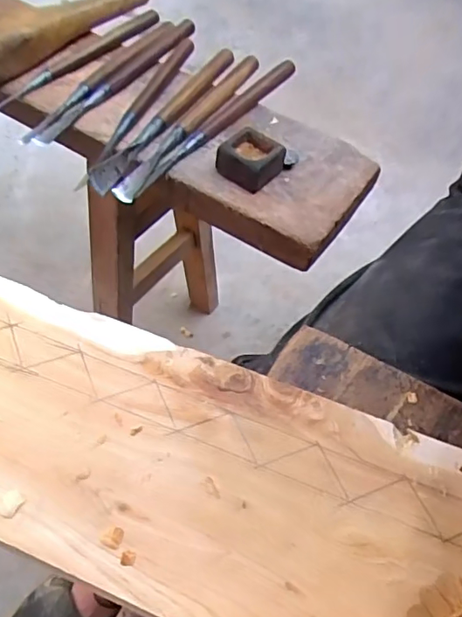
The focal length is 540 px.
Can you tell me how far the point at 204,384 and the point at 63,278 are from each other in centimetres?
78.5

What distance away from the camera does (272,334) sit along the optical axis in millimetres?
974

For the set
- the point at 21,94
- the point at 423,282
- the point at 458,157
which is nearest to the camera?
the point at 423,282

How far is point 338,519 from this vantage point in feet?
0.771

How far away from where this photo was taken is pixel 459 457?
0.842 ft

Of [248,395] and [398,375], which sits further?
[398,375]

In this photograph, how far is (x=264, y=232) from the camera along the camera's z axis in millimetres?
475

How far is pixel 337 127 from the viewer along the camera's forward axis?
1406 mm

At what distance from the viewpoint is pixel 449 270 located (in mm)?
385

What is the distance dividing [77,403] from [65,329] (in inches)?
1.70

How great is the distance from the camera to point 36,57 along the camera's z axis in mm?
574

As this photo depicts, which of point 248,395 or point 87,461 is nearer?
point 87,461

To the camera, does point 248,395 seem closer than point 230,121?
Yes

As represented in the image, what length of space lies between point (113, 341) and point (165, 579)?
4.62 inches

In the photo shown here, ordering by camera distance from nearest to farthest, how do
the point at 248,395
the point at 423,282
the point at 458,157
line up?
1. the point at 248,395
2. the point at 423,282
3. the point at 458,157

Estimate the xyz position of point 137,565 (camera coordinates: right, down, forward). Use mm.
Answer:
(-38, 105, 216)

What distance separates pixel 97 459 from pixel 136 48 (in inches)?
20.16

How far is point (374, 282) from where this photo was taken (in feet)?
1.334

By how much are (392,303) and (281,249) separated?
4.97 inches

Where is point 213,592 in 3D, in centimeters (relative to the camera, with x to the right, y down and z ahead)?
(-0.7, 11.4, 21.2)

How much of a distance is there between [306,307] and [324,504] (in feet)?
2.777

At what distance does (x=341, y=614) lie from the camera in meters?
0.213

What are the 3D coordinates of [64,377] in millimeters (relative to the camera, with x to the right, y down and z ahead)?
(-83, 34, 263)
